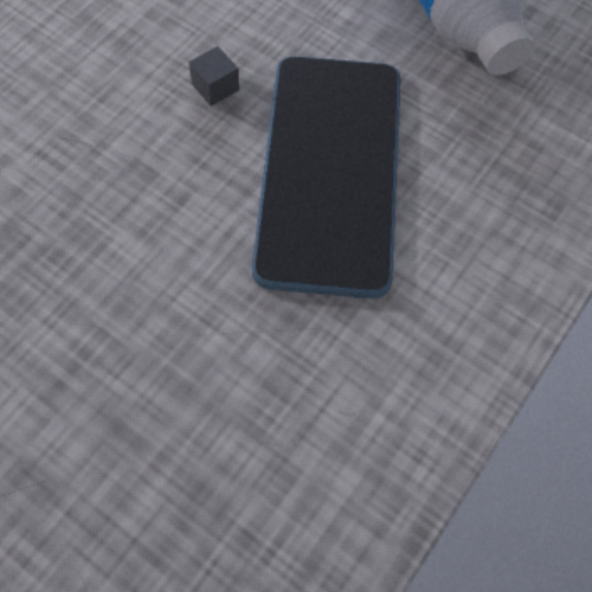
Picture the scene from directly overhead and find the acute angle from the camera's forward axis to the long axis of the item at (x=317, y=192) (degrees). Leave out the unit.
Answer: 2
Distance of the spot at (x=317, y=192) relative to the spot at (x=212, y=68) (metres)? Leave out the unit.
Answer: 0.097
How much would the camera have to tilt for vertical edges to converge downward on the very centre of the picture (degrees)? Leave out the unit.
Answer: 25
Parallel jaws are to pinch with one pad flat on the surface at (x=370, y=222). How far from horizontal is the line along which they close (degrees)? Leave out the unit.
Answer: 90
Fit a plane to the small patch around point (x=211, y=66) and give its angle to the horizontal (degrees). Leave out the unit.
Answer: 0
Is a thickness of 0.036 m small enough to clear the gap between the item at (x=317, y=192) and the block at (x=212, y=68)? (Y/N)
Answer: N.
